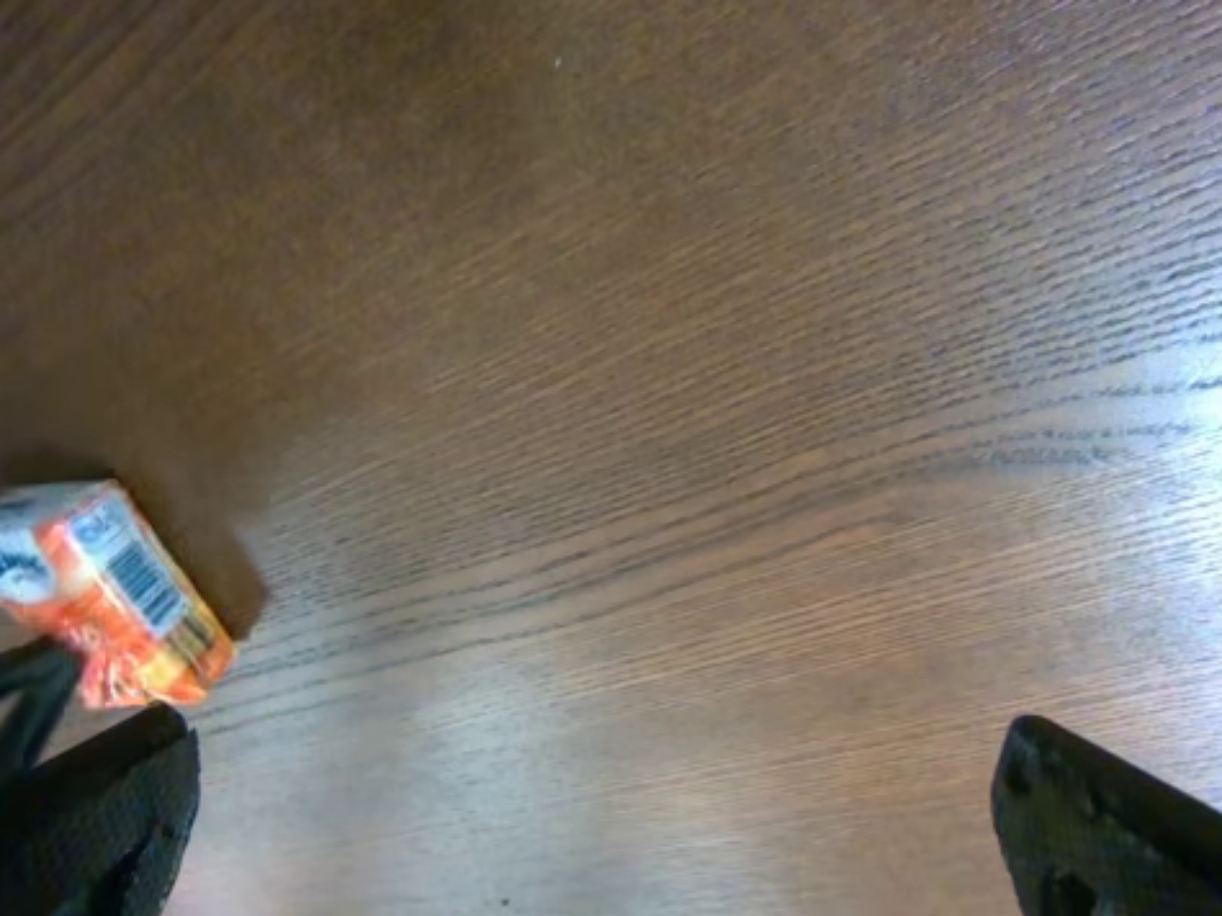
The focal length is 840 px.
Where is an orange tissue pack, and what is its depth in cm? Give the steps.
Pixel: (60, 551)
Edges: (8, 492), (199, 698)
Apparent span = √((199 - 8)² + (698 - 492)²) = 281 px
Real span ≈ 8.7 cm
Depth = focal length × real span / apparent span = 840 × 8.7 / 281 = 26.0 cm
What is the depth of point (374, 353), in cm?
21.1
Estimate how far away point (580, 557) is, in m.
0.231
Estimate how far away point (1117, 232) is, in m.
0.162
